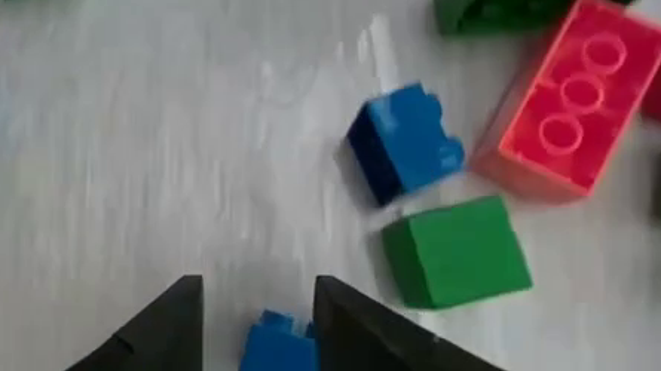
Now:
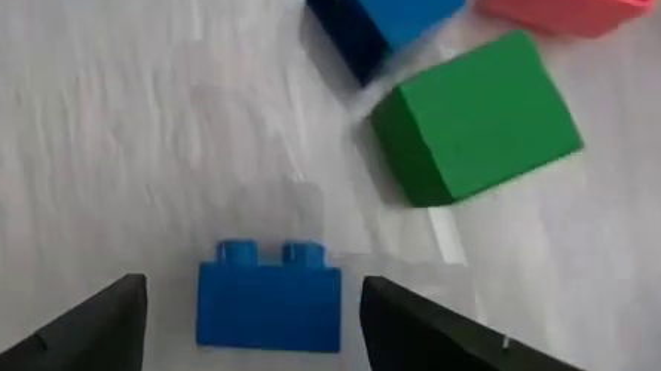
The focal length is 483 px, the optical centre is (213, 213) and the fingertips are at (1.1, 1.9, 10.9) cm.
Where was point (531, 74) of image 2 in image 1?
[500, 229]
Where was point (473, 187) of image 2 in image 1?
[451, 301]
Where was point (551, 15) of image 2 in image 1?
[523, 186]
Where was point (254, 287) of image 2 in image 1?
[283, 349]
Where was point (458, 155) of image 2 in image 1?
[443, 275]
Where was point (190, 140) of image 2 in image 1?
[242, 225]
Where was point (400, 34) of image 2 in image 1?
[411, 181]
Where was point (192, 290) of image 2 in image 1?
[239, 344]
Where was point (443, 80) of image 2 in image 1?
[438, 221]
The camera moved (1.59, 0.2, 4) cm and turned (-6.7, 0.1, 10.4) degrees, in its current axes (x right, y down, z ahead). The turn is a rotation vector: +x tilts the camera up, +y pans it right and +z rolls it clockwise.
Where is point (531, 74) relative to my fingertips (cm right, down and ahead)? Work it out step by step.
In image 1: (500, 229)
Lens distortion: small
Corrected for the turn = (500, 229) rotated by (6.7, -0.1, -10.4) degrees = (495, 120)
Shift in y = 120 − 74 = 46 px
Pixels from centre = 120 − 213 = -93 px
Depth = (focal length × move down − pixels from centre × move ahead) / shift = (483 × 0.2 − (-93) × 4) / 46 = (96.6 − (-372)) / 46 = 468.6 / 46 = 10.2 cm
Right of the camera = (x − centre x) × depth / focal length = (531 − 213) × 10.2 / 483 = 6.7 cm
Down from the camera = (y − centre y) × depth / focal length = (74 − 213) × 10.2 / 483 = -2.9 cm
Offset = (right, down, depth) − fingertips = (6.7, -2.9, 10.2) − (1.1, 1.9, 10.9) = (5.6, -4.8, -0.7) cm
If I closed now, would that point be between the fingertips? no
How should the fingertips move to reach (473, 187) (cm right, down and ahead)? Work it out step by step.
In image 1: (451, 301)
Lens distortion: small
Corrected for the turn = (451, 301) rotated by (6.7, -0.1, -10.4) degrees = (455, 200)
Shift in x = 455 − 473 = -18 px
Pixels from centre = 455 − 213 = 242 px
Depth = (focal length × move right − pixels from centre × move ahead) / shift = (483 × 1.59 − 242 × 4) / (-18) = (767.97 − 968) / (-18) = -200.03 / (-18) = 11.1 cm
Right of the camera = (x − centre x) × depth / focal length = (473 − 213) × 11.1 / 483 = 6.0 cm
Down from the camera = (y − centre y) × depth / focal length = (187 − 213) × 11.1 / 483 = -0.6 cm
Offset = (right, down, depth) − fingertips = (6.0, -0.6, 11.1) − (1.1, 1.9, 10.9) = (4.9, -2.5, 0.2) cm
If I closed now, would that point be between the fingertips? no
